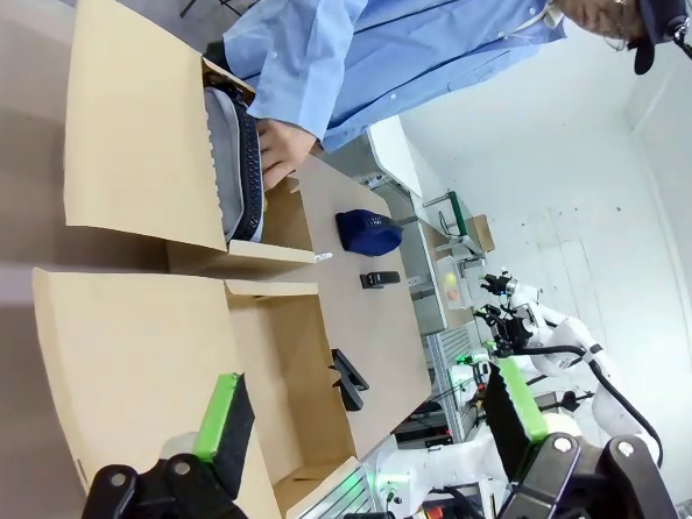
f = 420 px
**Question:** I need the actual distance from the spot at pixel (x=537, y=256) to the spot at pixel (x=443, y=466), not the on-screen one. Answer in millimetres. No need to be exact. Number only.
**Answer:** 2689

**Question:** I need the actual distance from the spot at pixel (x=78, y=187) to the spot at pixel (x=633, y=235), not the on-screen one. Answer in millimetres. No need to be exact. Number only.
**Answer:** 3632

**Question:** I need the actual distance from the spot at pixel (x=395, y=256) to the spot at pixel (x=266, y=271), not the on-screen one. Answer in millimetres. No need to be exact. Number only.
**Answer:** 700

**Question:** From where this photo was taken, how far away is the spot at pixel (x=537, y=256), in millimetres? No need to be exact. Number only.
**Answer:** 3215

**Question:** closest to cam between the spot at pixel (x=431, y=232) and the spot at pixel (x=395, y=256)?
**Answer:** spot at pixel (x=395, y=256)

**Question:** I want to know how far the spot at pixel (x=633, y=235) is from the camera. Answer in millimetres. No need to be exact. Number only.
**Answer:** 2867

